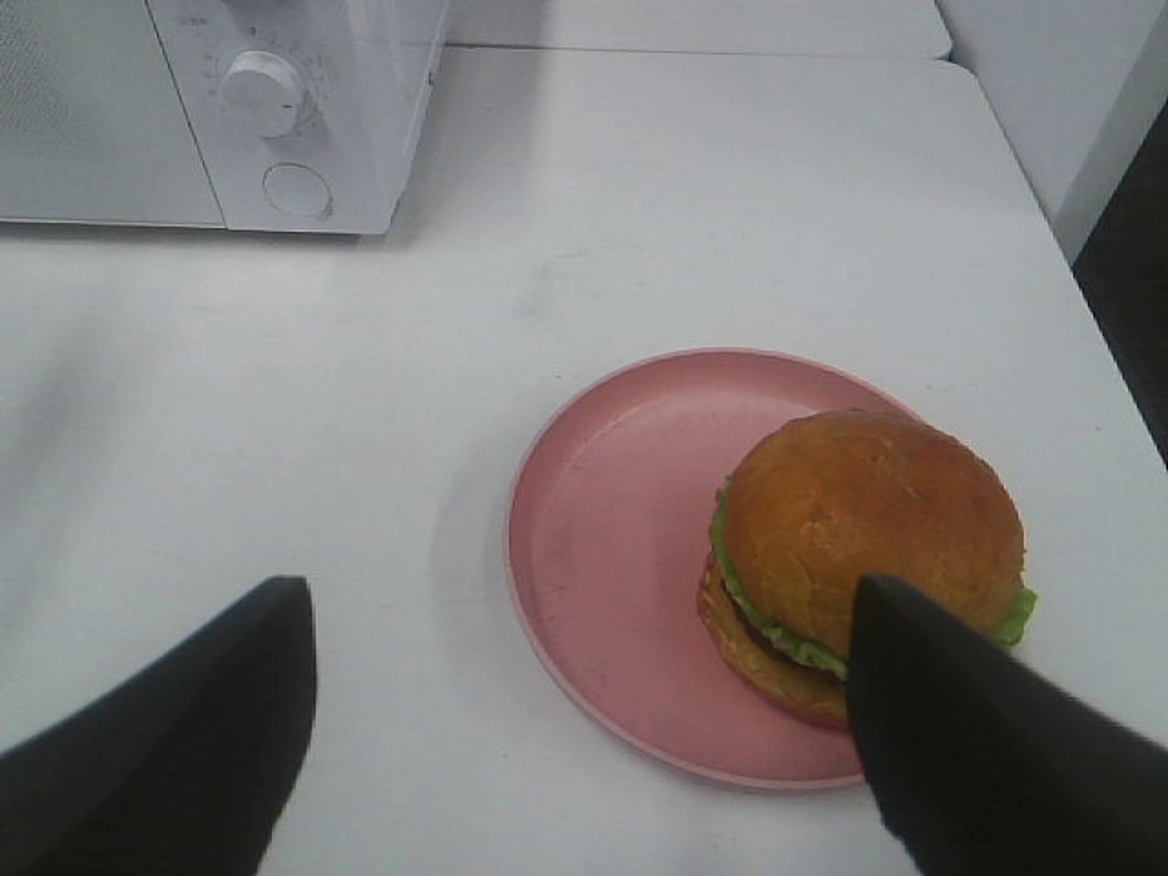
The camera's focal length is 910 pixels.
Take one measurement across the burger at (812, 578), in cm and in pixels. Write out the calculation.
Actual size ≈ 12.2 cm
Opposite edges: (708, 629), (1003, 485)
Size in pixels = √((1003 − 708)² + (629 − 485)²) = 328 px
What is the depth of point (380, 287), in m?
0.519
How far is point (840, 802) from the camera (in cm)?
34.0
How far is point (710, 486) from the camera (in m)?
0.425
